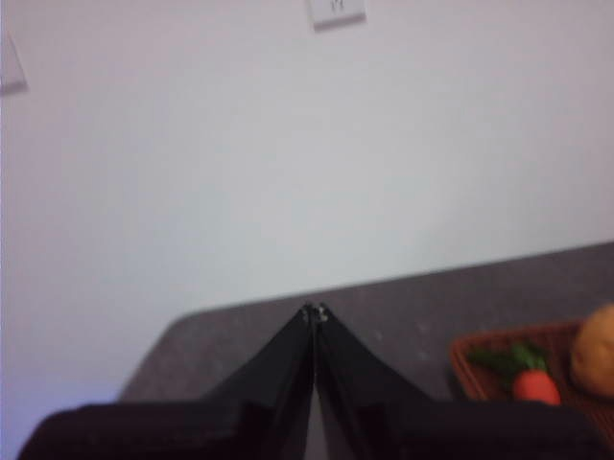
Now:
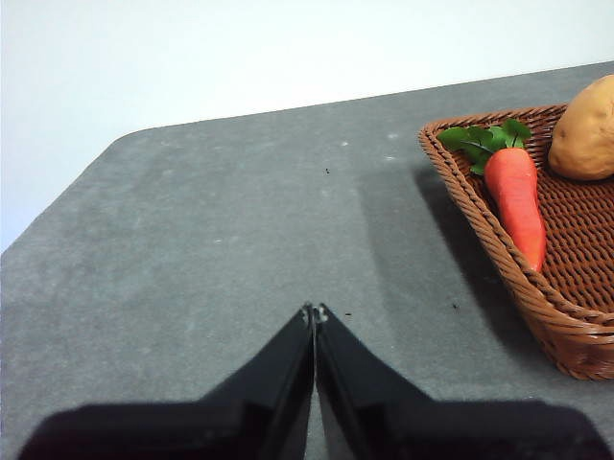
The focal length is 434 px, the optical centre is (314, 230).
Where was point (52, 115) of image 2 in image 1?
[117, 302]
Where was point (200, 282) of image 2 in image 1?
out of view
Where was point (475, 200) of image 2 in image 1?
hidden
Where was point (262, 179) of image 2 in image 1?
hidden
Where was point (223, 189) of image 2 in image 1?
hidden
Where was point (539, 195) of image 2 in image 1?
hidden
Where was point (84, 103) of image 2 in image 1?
[146, 291]
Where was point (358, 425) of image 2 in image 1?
on the gripper
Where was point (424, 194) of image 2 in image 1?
hidden
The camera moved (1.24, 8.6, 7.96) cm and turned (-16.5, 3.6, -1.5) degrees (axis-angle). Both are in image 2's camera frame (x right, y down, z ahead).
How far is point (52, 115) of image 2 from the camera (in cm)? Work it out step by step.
Same point in image 1: (117, 302)
Lens distortion: small
With the camera's turn undone = (117, 302) rotated by (16.5, -3.6, 1.5) degrees = (84, 171)
Disparity in y = 171 - 115 = 56 px
Pixels from centre = 171 - 230 = -59 px
Depth = (focal length * move down - pixels from centre * move ahead) / disparity = (434 * 8.6 - (-59) * 7.96) / 56 = (3732.4 - (-469.64)) / 56 = 4202.04 / 56 = 75.0 cm
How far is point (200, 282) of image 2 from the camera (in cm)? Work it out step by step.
Same point in image 1: out of view, so can't triangulate
Depth: about 36.1 cm
